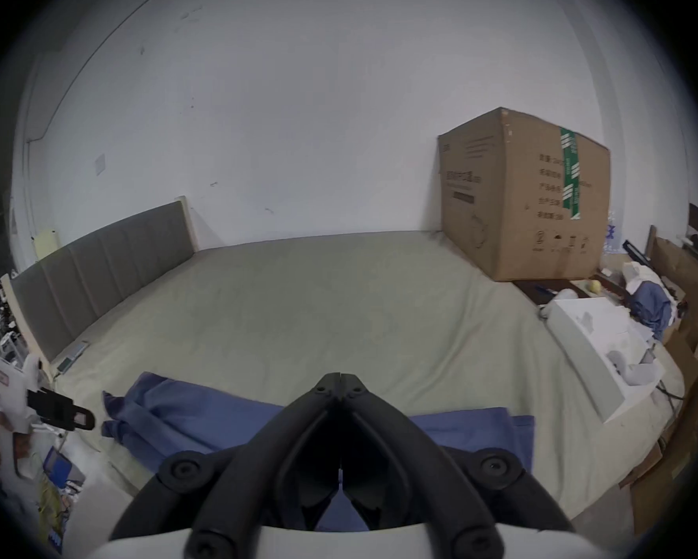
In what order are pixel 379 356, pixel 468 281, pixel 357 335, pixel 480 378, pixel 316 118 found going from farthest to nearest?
pixel 316 118 > pixel 468 281 > pixel 357 335 > pixel 379 356 > pixel 480 378

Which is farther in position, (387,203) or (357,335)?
(387,203)

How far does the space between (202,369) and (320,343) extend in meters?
0.246

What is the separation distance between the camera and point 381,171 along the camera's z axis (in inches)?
41.04

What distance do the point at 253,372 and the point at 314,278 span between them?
381 millimetres

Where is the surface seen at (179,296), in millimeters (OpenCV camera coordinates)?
(-605, 61, 653)

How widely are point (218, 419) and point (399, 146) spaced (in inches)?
48.01

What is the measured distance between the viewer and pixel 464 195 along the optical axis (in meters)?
0.768

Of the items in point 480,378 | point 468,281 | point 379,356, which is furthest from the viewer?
point 468,281

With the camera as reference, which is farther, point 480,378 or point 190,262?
point 190,262

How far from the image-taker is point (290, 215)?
1172 mm

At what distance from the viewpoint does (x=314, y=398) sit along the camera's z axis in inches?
3.22

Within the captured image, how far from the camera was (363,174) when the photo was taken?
3.465 feet

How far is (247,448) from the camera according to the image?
0.050 metres

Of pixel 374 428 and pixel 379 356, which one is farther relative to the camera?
pixel 379 356

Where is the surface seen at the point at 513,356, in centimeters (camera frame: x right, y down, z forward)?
(30.3, 14.0, 32.6)

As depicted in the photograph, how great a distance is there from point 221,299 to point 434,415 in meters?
0.629

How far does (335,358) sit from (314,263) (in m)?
0.473

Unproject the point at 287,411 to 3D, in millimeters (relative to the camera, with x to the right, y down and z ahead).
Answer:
(-23, 50, 73)

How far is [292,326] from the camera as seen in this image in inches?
18.76

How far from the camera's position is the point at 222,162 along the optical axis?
104.6 centimetres

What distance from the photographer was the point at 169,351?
0.398 m
